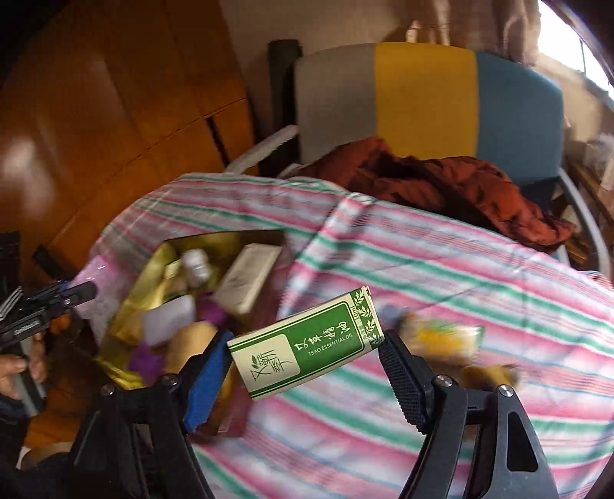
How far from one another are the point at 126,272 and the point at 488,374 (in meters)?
0.709

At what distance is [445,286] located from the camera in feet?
0.922

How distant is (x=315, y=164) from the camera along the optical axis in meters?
0.600

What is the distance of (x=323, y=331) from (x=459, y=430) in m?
0.071

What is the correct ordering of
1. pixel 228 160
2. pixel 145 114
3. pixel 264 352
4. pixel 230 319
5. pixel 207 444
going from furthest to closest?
1. pixel 228 160
2. pixel 145 114
3. pixel 230 319
4. pixel 207 444
5. pixel 264 352

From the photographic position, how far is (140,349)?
0.865ft

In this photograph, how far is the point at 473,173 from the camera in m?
0.392

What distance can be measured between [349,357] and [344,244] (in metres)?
0.281

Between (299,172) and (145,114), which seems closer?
(299,172)

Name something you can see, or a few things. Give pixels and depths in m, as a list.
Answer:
- gold box (146, 276): 0.374 m

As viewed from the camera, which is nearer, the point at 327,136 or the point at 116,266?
the point at 116,266

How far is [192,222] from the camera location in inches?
20.86

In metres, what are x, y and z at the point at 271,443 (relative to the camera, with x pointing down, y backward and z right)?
(0.183, -0.196, -0.036)

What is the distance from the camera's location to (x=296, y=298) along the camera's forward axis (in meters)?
0.324

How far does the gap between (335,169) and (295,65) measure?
0.682 m

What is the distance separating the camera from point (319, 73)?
0.727 m

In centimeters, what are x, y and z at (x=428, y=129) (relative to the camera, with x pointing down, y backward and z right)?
(-49.8, -65.3, 43.9)

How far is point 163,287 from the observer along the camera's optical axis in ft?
1.217
